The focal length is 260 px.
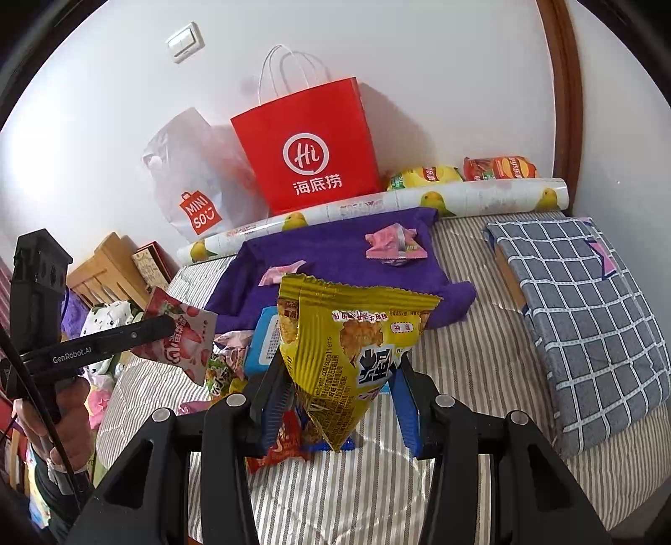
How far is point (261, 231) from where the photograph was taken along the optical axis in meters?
0.477

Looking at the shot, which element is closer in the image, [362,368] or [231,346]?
[362,368]

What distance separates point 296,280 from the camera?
0.079 meters

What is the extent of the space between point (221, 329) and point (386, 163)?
0.467 metres

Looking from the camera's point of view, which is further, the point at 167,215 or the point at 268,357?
the point at 167,215

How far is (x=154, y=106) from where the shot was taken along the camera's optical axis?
1.329 feet

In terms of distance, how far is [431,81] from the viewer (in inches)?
14.62

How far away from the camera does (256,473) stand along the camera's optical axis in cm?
20.8

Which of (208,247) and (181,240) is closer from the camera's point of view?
(208,247)

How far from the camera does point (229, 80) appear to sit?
38.6 cm

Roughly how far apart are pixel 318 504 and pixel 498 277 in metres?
0.349

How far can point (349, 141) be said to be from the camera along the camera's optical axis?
0.391 meters

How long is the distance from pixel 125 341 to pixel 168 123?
42.7cm

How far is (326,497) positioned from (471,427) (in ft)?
0.662

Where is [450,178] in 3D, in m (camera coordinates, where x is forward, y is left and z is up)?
(0.453, -0.217, 0.213)

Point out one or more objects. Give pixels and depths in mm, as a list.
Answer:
- yellow crimped-top crisp packet [348, 344]: 85 mm

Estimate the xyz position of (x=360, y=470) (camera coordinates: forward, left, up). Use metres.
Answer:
(0.195, -0.018, -0.171)

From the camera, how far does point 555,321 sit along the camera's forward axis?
203 mm
